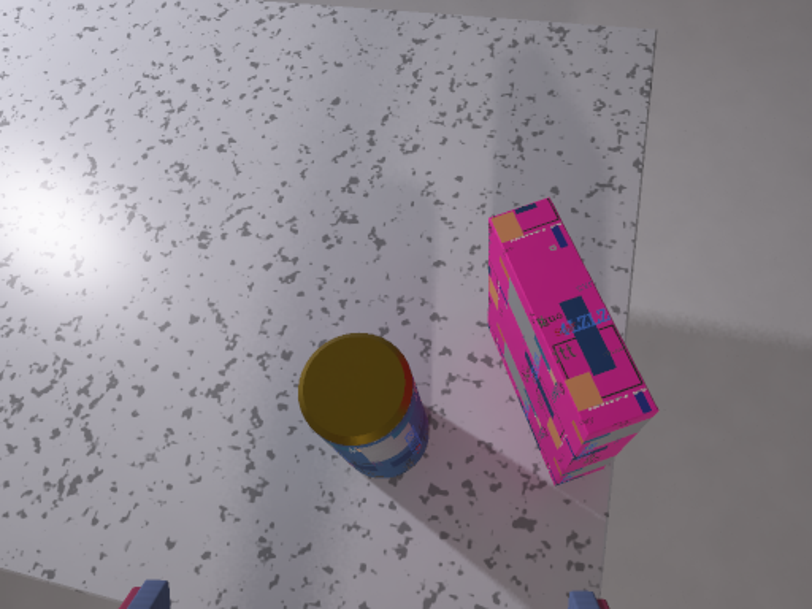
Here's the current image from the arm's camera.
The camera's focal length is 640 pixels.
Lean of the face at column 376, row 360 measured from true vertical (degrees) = 90°
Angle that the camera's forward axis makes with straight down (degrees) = 25°
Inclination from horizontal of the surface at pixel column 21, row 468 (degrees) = 0°
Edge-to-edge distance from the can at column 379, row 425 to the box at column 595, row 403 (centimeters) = 6.7cm
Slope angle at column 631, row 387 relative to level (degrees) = 0°
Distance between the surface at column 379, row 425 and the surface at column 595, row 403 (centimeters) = 11.5cm
